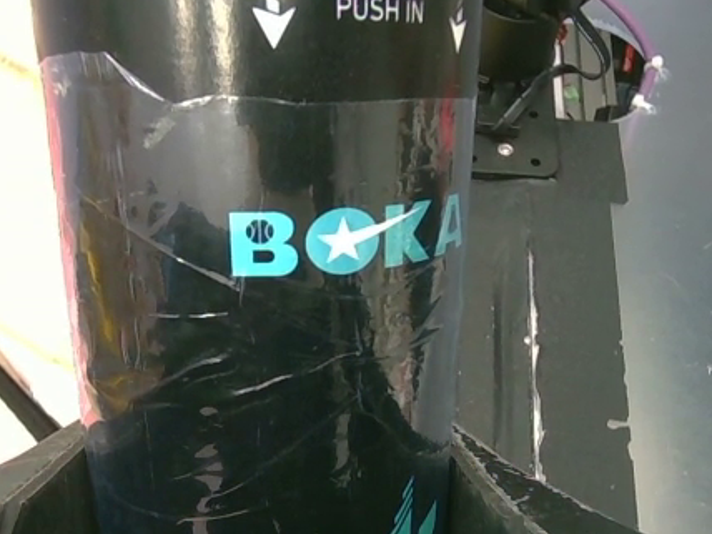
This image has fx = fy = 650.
Looking at this photo, what's the depth of the point at (576, 273)? 398 mm or so.
Looking at this photo, what's the depth of the point at (619, 172)? 436 mm or so.
Looking at this photo, what's the depth of the point at (233, 202)? 75 mm or so.
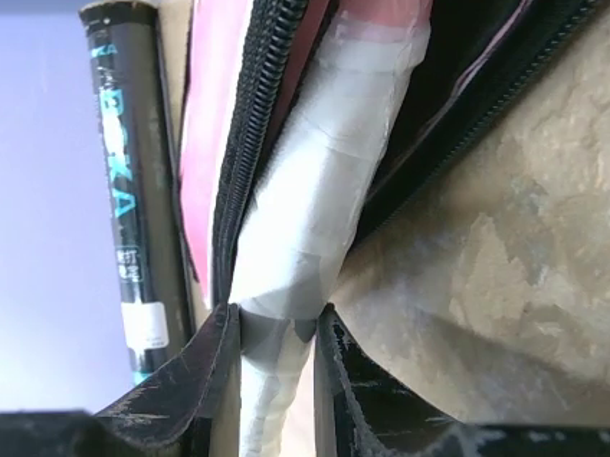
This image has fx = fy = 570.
Looking at this photo, what's the depth of the point at (459, 109)? 118 mm or so.
Looking at this photo, what's the depth of the point at (567, 92)? 101 mm or so.
Looking at this photo, what's the depth of the point at (245, 393)? 87 mm or so.
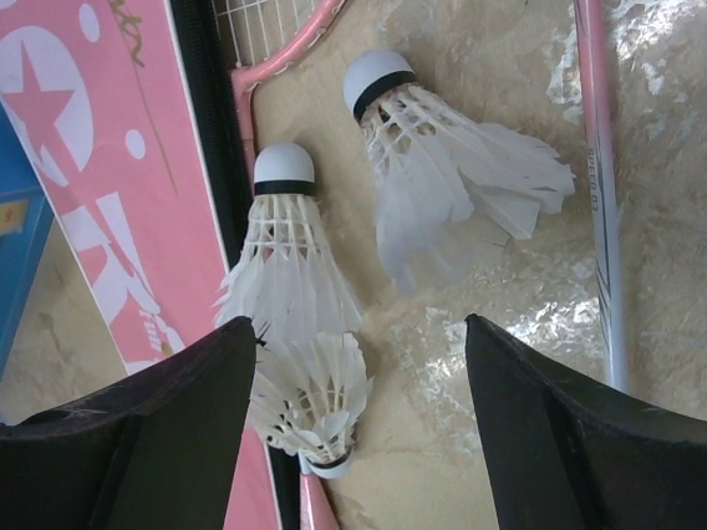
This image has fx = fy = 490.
Looking at this photo, what's the depth of the point at (60, 41)? 267 mm or so.
Looking at this photo, what's the depth of the point at (291, 111)? 218 mm or so.
Looking at this photo, what's the depth of the point at (547, 294)? 180 mm or so.
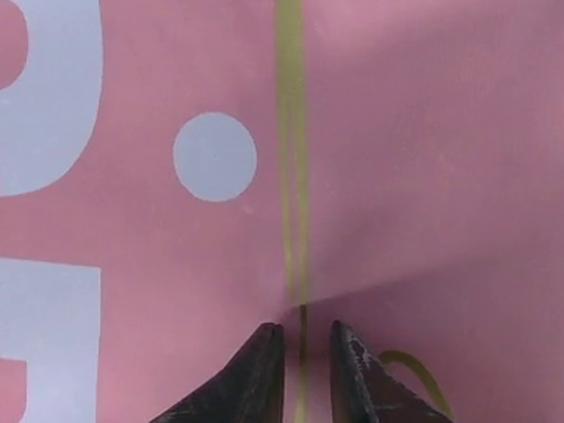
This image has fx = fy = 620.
Looking at this photo, what's the depth of the point at (390, 30)? 148 mm or so.
Looking at this photo, what's the depth of the point at (448, 10)? 145 mm or so.
Looking at this photo, what's the depth of the point at (309, 353)? 156 mm or so.
